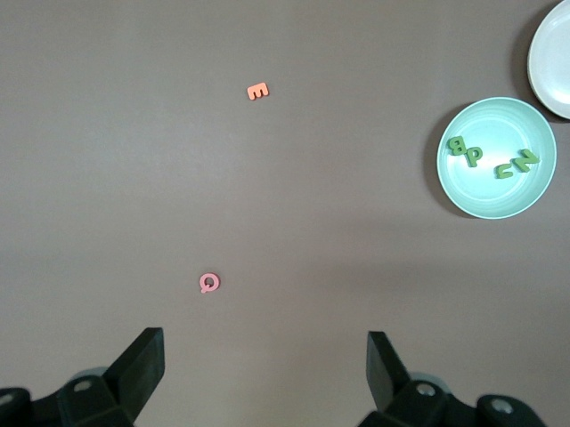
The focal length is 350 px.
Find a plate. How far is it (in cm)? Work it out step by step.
Location: (503, 131)
Edge pixels: (453, 201), (540, 114)
Size in the image = √((540 − 453)² + (201 − 114)²) = 123 px
Actual size ≈ 19.6 cm
Depth = focal length × actual size / size in the image = 350 × 19.6 / 123 = 55.8 cm
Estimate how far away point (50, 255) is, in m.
0.593
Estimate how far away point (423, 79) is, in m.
0.569
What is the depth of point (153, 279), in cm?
60.0
